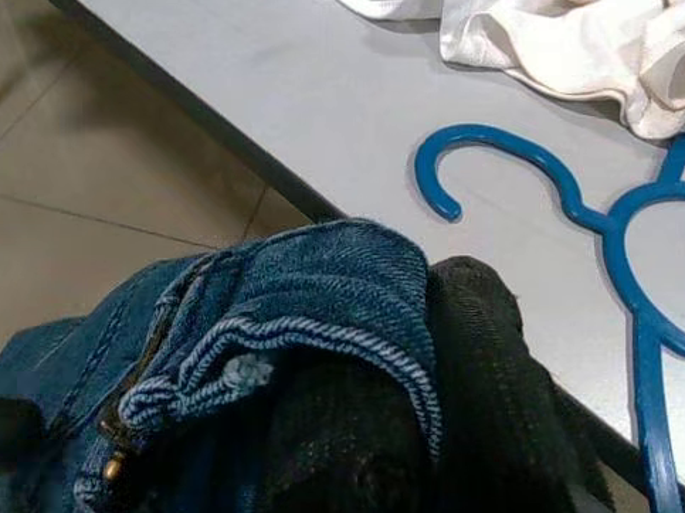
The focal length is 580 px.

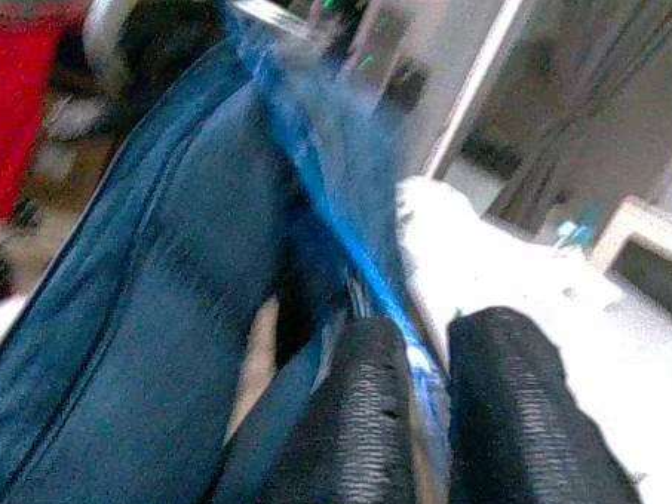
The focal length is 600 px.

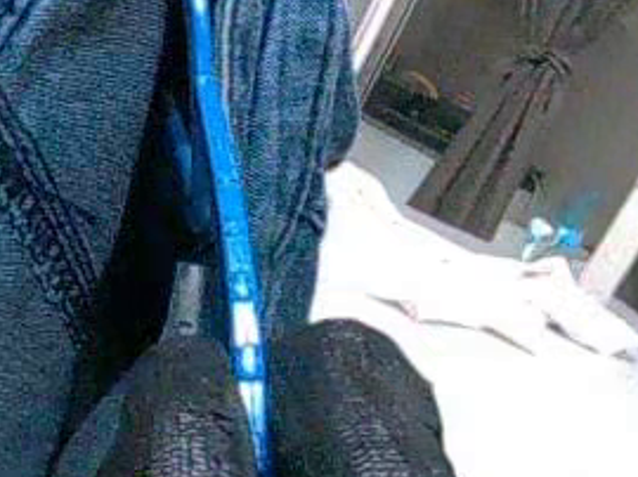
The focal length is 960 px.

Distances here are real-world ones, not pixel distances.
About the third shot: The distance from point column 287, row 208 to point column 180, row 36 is thirty-five millimetres.
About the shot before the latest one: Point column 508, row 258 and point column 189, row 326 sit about seven hundred sixty-two millimetres from each other.
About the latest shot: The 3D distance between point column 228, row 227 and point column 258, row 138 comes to fifty-one millimetres.
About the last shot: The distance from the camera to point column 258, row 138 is one hundred fifty-six millimetres.
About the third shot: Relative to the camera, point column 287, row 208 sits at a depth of one hundred sixty-three millimetres.
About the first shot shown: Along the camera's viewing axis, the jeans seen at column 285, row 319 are sixty-two millimetres out.
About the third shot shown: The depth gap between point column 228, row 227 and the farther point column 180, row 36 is fifty-three millimetres.
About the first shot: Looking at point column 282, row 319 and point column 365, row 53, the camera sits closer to point column 282, row 319.
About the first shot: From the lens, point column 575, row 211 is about two hundred one millimetres away.
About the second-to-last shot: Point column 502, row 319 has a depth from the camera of eighty-four millimetres.
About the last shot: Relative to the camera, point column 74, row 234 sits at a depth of one hundred fifty-two millimetres.
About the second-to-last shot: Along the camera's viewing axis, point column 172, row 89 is two hundred twelve millimetres out.
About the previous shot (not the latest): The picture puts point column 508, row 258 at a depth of eight hundred ninety-five millimetres.
